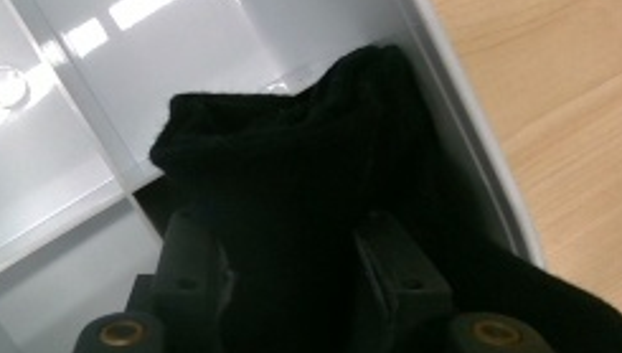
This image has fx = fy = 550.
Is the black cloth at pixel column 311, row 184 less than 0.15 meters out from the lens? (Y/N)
Y

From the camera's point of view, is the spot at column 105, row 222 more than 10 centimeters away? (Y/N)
Y

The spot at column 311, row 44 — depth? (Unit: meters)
0.152 meters

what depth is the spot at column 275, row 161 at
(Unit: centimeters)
8.5 centimeters

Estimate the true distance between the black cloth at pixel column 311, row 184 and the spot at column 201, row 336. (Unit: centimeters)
2.9 centimeters

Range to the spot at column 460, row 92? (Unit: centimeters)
10.3 centimeters

